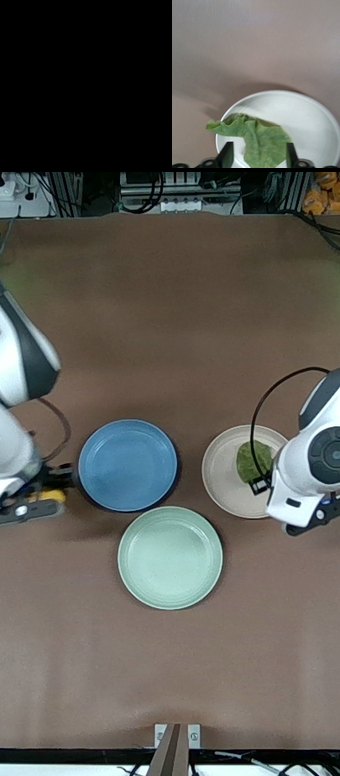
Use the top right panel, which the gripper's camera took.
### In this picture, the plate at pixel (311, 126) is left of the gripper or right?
right

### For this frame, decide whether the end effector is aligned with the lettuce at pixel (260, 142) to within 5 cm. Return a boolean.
true

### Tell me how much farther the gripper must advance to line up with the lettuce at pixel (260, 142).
about 8.2 cm

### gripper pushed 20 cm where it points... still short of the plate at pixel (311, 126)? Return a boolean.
false

